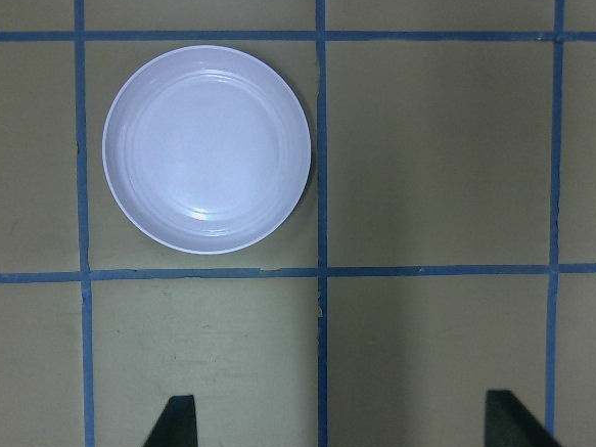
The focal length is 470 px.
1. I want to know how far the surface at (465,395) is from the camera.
~49.7 centimeters
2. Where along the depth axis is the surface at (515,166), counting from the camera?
~49.2 centimeters
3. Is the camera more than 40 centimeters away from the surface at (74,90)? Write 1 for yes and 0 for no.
1
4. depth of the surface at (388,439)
~49.6 centimeters
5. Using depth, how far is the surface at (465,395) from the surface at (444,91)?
~31.9 centimeters
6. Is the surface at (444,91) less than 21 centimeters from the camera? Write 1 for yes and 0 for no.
0
